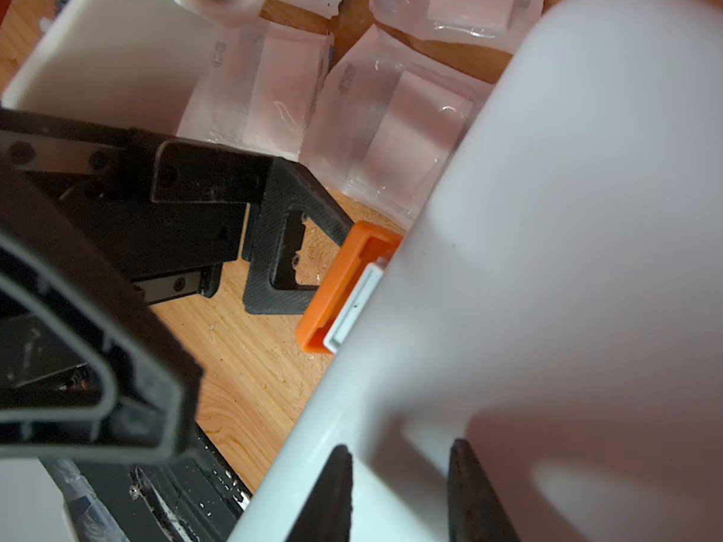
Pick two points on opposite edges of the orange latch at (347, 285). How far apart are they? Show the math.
Real size ~ 4.5 cm
Edges: (309, 353), (381, 226)
Apparent size = sqrt((381 - 309)**2 + (353 - 226)**2) = 146 px
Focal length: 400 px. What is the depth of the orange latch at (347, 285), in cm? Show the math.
Distance from the camera = focal length * real size / apparent size = 400 * 4.5 / 146 = 12.3 cm
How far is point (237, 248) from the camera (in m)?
0.17
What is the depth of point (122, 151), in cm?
12.9
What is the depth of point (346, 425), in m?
0.10
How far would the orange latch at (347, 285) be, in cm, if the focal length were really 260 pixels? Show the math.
Distance from the camera = focal length * real size / apparent size = 260 * 4.5 / 146 = 8.0 cm
